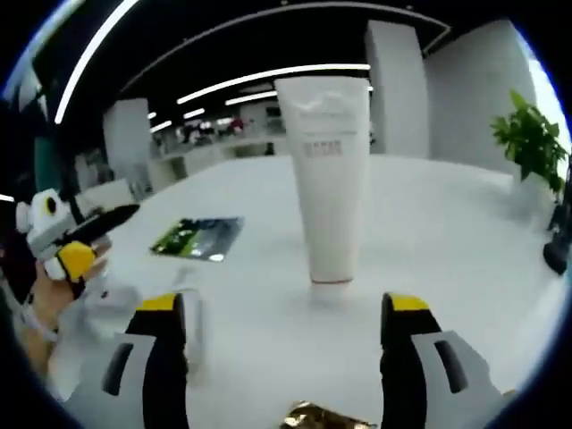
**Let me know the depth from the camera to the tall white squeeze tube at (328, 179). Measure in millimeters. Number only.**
120

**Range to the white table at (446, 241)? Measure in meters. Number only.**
0.214

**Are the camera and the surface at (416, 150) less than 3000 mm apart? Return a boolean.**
True

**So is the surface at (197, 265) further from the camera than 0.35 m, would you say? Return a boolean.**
False

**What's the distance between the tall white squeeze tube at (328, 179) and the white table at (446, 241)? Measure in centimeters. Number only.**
25.4

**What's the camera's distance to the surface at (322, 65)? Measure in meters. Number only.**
3.236

